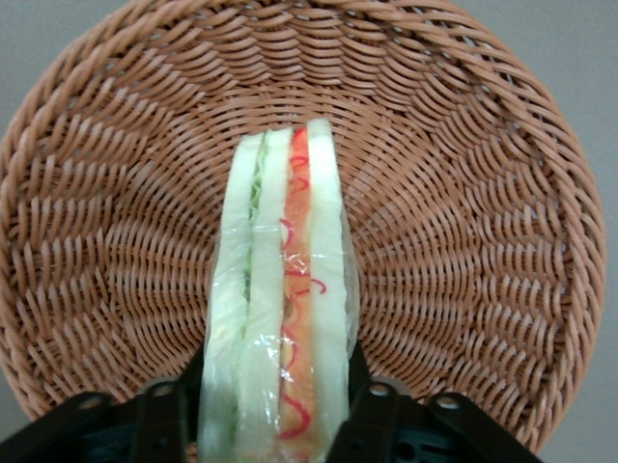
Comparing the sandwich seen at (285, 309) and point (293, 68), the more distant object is point (293, 68).
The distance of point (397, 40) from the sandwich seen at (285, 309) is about 12.3 centimeters.
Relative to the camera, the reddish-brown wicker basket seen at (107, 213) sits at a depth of 21.2 centimeters.
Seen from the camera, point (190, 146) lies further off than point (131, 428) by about 10.4 centimeters.
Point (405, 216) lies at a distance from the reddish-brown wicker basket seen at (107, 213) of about 16.8 centimeters.
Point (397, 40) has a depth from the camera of 16.0 centimeters.
